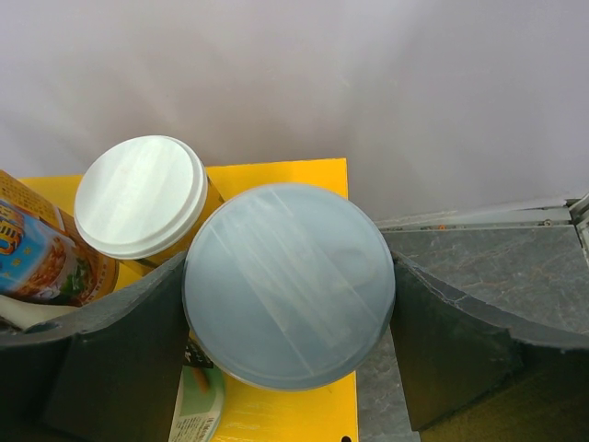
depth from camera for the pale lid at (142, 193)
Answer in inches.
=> Its depth is about 6.7 inches.
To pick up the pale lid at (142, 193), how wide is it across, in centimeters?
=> Approximately 6.5 centimeters.
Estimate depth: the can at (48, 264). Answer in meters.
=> It's roughly 0.178 meters from the lens.
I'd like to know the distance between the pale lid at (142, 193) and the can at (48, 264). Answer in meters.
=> It comes to 0.063 meters.
